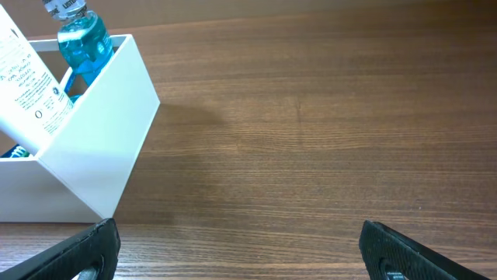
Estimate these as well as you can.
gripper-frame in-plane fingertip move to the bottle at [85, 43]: Left by 14.8 centimeters and up by 5.6 centimeters
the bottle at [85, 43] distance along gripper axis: 17.1 centimeters
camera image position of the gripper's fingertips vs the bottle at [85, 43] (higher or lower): Lower
